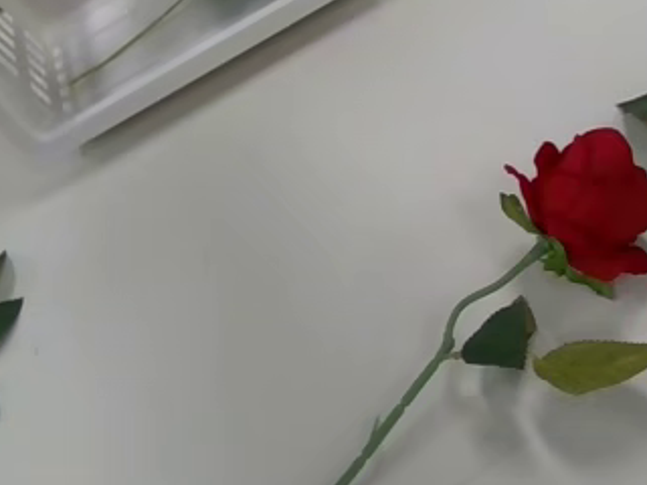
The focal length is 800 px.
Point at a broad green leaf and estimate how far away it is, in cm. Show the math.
Position in the image: (573, 366)
Opposite edges: (605, 342), (605, 386)
Size in pixels = 386 - 342 = 44 px
True size: about 2.2 cm
Distance = focal length * true size / size in pixels = 800 * 2.2 / 44 = 40.0 cm
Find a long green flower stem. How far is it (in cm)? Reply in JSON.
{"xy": [381, 429], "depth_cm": 43.9}
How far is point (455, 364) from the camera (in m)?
0.454
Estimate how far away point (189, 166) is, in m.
0.640
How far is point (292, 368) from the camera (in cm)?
48.6
